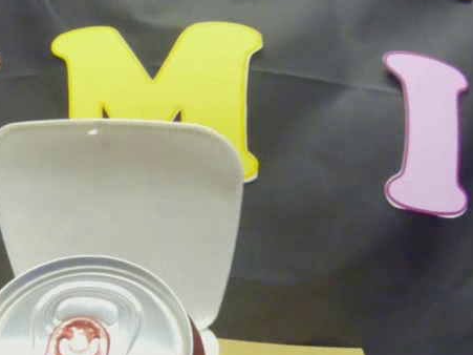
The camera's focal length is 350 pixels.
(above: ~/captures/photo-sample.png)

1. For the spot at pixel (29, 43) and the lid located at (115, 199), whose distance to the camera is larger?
The spot at pixel (29, 43).
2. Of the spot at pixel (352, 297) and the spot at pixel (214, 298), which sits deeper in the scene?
The spot at pixel (352, 297).
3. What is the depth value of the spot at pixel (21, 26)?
Approx. 52.5 cm.
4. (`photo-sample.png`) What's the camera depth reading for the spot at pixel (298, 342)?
Approx. 61.3 cm.
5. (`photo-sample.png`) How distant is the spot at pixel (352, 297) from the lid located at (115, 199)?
Approx. 52.4 cm.
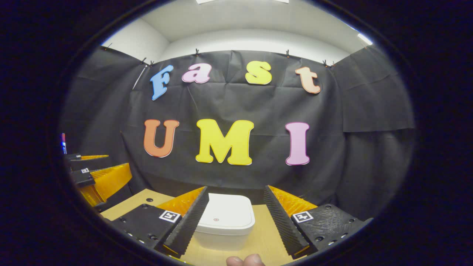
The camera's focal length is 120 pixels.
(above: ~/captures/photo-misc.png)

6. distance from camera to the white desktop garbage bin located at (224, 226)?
Approx. 24.7 cm.
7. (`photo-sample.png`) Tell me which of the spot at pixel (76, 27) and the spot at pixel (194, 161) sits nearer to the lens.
The spot at pixel (194, 161).
